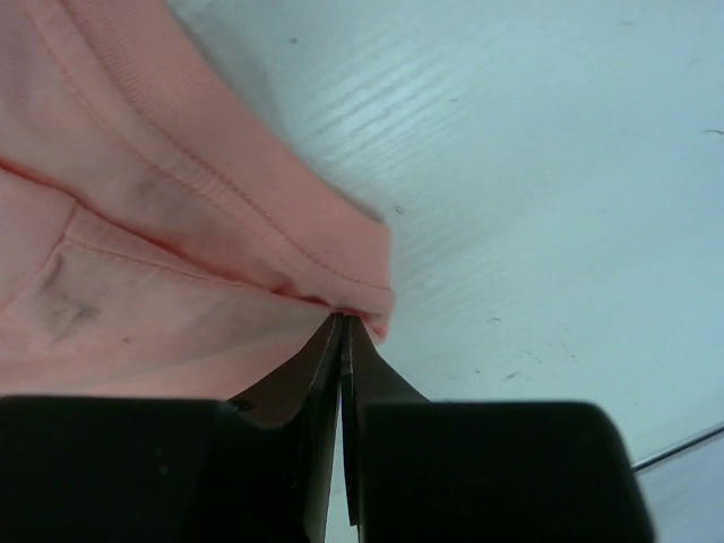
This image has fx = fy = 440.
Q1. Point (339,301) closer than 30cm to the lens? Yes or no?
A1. Yes.

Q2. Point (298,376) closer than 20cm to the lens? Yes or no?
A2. Yes.

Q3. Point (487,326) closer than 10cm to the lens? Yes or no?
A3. No.

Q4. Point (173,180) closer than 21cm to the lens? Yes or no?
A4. Yes.

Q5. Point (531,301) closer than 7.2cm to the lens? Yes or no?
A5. No.

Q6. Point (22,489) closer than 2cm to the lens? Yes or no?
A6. No.

